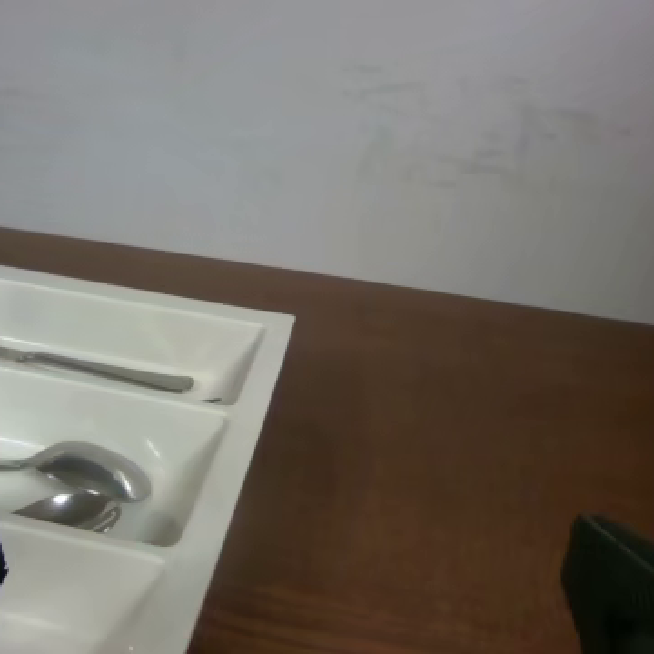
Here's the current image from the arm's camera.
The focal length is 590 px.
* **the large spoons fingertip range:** 26.1 cm
